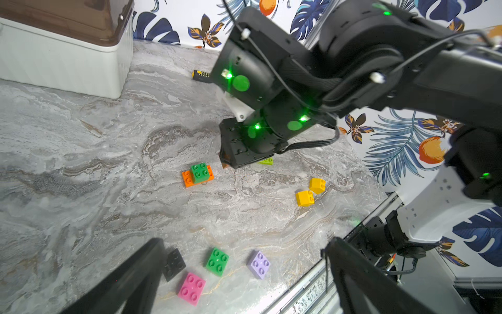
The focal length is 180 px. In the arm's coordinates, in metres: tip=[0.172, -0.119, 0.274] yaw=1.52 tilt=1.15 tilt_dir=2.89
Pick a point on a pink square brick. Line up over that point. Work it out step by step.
Pink square brick: at (192, 288)
Spot straight below the gripper: (181, 274)
Gap right in the image ≈ 0.019 m
Gap up in the image ≈ -0.017 m
Image right, in the arm's axes = (cos(yaw), sin(yaw)) = (cos(1.52), sin(1.52)) = (0.051, 0.999)
Image up, in the arm's axes = (-sin(yaw), cos(yaw)) = (-0.999, 0.051)
Move = gap right · image right + gap up · image up = 0.019 · (0.051, 0.999) + (-0.017) · (-0.999, 0.051) = (0.018, 0.018) m
New position = tip + move = (0.172, -0.119) + (0.018, 0.018) = (0.190, -0.101) m
Length of the move = √(0.018² + 0.018²) = 0.025 m
Lined up before moving (within 0.02 m)? 0.025 ≥ 0.02, so no
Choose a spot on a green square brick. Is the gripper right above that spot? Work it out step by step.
Green square brick: at (217, 263)
Spot straight below the gripper: (181, 274)
Gap right in the image ≈ 0.054 m
Gap up in the image ≈ 0.016 m
Image right, in the arm's axes = (cos(yaw), sin(yaw)) = (cos(1.52), sin(1.52)) = (0.051, 0.999)
Image up, in the arm's axes = (-sin(yaw), cos(yaw)) = (-0.999, 0.051)
Move = gap right · image right + gap up · image up = 0.054 · (0.051, 0.999) + 0.016 · (-0.999, 0.051) = (-0.013, 0.055) m
New position = tip + move = (0.172, -0.119) + (-0.013, 0.055) = (0.159, -0.064) m
Length of the move = √((-0.013)² + 0.055²) = 0.057 m
Lined up (within 0.02 m)? 0.057 ≥ 0.02, so no
